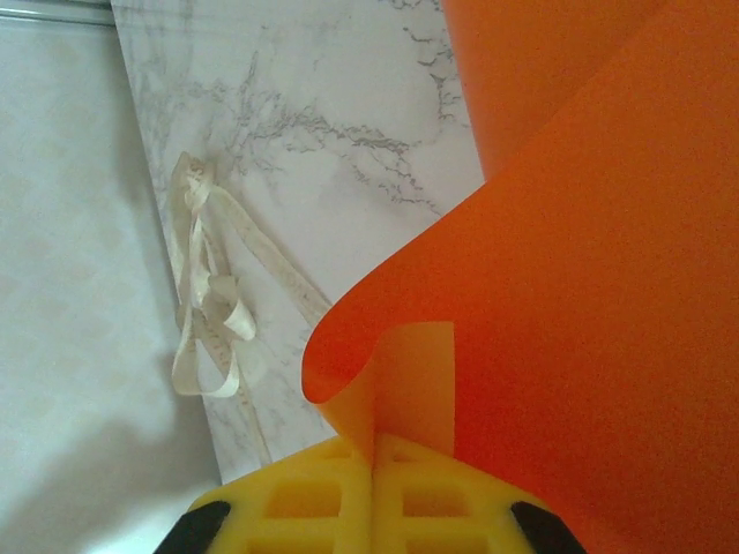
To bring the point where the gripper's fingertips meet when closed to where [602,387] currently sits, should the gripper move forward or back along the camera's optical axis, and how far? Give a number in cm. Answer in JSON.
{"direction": "forward", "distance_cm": 2.0}

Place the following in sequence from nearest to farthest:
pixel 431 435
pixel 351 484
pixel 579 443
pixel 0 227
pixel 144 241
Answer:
1. pixel 351 484
2. pixel 431 435
3. pixel 579 443
4. pixel 0 227
5. pixel 144 241

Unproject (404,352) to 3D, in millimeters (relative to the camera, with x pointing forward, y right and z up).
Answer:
(91, 7, -14)

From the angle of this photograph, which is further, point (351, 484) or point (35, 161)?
point (35, 161)

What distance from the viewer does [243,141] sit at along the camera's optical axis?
0.281 meters

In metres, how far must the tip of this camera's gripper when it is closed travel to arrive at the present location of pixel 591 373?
0.061

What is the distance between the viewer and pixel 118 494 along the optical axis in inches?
21.61

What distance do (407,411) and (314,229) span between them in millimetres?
159

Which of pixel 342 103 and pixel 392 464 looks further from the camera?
pixel 342 103

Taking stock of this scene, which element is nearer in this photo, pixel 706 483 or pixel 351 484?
pixel 351 484

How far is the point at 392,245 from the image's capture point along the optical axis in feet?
0.620

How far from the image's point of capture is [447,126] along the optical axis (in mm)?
152

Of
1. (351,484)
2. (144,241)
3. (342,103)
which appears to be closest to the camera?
(351,484)

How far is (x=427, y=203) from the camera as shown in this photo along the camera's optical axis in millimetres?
168

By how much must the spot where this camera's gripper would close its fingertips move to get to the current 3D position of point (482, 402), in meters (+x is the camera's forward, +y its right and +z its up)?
(0.043, 0.033, -0.001)

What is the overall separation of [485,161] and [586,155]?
38 millimetres

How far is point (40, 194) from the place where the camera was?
0.489m

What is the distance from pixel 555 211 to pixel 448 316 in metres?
0.044

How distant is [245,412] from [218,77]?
0.906 feet

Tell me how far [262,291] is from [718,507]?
0.854ft

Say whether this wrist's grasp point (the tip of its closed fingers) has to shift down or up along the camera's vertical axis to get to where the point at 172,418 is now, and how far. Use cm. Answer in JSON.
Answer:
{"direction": "down", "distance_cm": 14.2}

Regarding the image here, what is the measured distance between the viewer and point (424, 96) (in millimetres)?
157

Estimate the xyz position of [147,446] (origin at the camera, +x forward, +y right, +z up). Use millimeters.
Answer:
(567, -279, -208)

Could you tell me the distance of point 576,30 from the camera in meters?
0.106

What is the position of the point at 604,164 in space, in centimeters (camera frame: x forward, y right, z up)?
(10.2, 5.3, 2.6)

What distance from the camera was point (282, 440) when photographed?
34.9 centimetres

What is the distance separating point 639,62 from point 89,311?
22.82 inches
